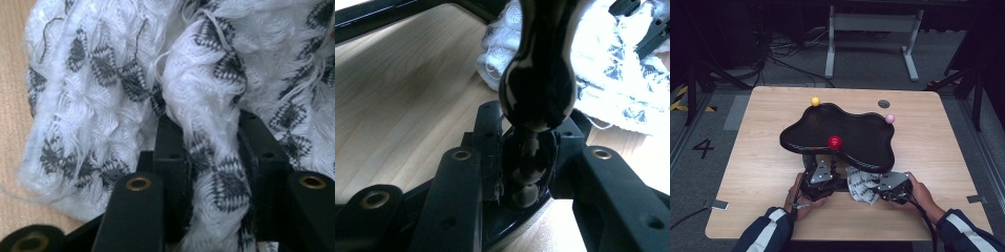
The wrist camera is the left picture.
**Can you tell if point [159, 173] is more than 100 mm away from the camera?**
no

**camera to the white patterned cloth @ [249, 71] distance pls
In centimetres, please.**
8.5

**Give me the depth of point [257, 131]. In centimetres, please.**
8.0

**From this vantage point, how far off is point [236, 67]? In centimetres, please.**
7.8

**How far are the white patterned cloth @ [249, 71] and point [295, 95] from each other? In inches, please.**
0.8

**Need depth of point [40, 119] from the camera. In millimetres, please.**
77

